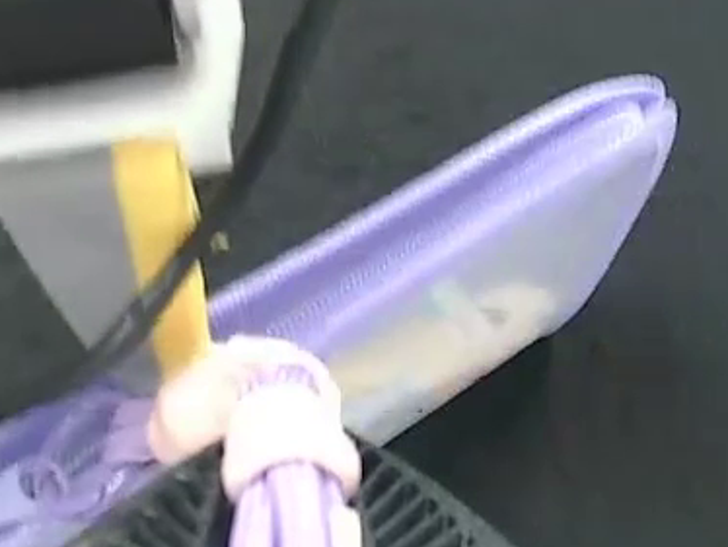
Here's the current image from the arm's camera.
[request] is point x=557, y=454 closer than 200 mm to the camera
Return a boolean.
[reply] False
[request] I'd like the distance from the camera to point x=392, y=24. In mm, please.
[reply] 349 mm
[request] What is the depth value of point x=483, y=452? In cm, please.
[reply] 30.2 cm
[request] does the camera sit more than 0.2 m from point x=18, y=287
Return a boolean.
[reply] True
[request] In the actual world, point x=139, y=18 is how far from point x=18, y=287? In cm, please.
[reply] 21.2 cm
